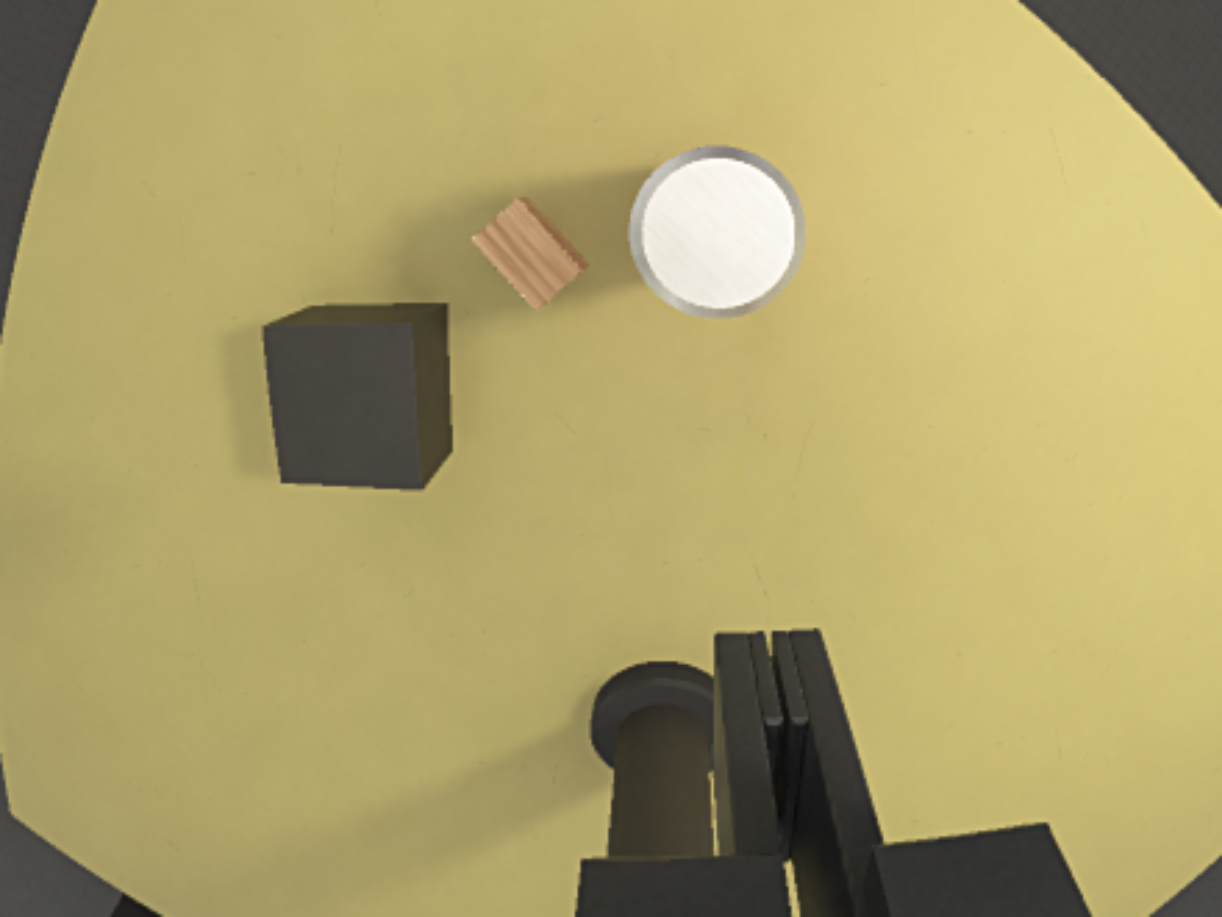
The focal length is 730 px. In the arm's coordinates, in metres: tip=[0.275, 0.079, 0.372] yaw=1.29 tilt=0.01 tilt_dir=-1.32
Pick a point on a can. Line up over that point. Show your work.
Can: at (717, 232)
Where the gripper would land: (696, 307)
Error right in the image: about 0.004 m
Error up in the image: about 0.045 m
Image right, in the arm's axes = (cos(yaw), sin(yaw)) = (cos(1.29), sin(1.29)) = (0.277, 0.961)
Image up, in the arm's axes = (-sin(yaw), cos(yaw)) = (-0.961, 0.277)
Move = error right * image right + error up * image up = 0.004 * (0.277, 0.961) + 0.045 * (-0.961, 0.277) = (-0.042, 0.016) m
New position = tip + move = (0.275, 0.079) + (-0.042, 0.016) = (0.233, 0.095) m
Distance to move = sqrt((-0.042)^2 + 0.016^2) = 0.045 m
Lined up before moving (within 0.02 m)? 0.045 >= 0.02, so no
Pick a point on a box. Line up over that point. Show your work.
Box: at (359, 393)
Where the gripper would land: (696, 307)
Error right in the image: about -0.152 m
Error up in the image: about -0.021 m
Image right, in the arm's axes = (cos(yaw), sin(yaw)) = (cos(1.29), sin(1.29)) = (0.277, 0.961)
Image up, in the arm's axes = (-sin(yaw), cos(yaw)) = (-0.961, 0.277)
Move = error right * image right + error up * image up = -0.152 * (0.277, 0.961) + (-0.021) * (-0.961, 0.277) = (-0.022, -0.152) m
New position = tip + move = (0.275, 0.079) + (-0.022, -0.152) = (0.253, -0.073) m
Distance to move = sqrt((-0.022)^2 + (-0.152)^2) = 0.154 m
Lined up before moving (within 0.02 m)? 0.154 >= 0.02, so no
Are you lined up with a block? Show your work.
Block: at (529, 251)
Where the gripper would land: (696, 307)
Error right in the image: about -0.074 m
Error up in the image: about 0.033 m
Image right, in the arm's axes = (cos(yaw), sin(yaw)) = (cos(1.29), sin(1.29)) = (0.277, 0.961)
Image up, in the arm's axes = (-sin(yaw), cos(yaw)) = (-0.961, 0.277)
Move = error right * image right + error up * image up = -0.074 * (0.277, 0.961) + 0.033 * (-0.961, 0.277) = (-0.052, -0.062) m
New position = tip + move = (0.275, 0.079) + (-0.052, -0.062) = (0.223, 0.017) m
Distance to move = sqrt((-0.052)^2 + (-0.062)^2) = 0.081 m
Lined up (within 0.02 m)? 0.081 >= 0.02, so no
